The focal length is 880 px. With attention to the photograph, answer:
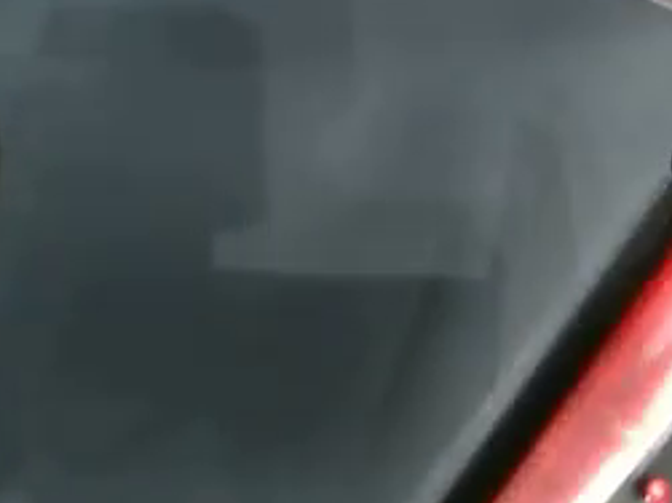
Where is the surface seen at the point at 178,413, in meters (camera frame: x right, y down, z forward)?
(-0.029, 0.030, 0.166)

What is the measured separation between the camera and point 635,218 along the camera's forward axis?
176 millimetres

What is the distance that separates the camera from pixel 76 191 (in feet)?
0.569

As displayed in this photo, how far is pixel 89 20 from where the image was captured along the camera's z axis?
18.1cm

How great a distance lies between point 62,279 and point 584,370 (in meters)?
0.103

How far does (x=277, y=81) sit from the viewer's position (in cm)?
17.9

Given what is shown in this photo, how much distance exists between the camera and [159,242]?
0.564 feet

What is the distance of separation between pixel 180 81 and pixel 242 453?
0.075 m

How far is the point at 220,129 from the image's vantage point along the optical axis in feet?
0.579

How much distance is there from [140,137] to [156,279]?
3.0 cm

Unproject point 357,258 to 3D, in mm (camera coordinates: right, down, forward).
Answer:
(4, 1, 172)

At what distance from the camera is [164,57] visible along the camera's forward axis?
0.588ft

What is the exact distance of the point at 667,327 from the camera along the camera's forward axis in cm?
17.6

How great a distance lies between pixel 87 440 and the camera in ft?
0.539

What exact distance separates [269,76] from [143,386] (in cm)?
6.7

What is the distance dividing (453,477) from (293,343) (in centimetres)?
3.8

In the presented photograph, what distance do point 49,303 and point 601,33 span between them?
124 millimetres

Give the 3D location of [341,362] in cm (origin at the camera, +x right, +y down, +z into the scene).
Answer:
(0.1, 2.1, 16.8)
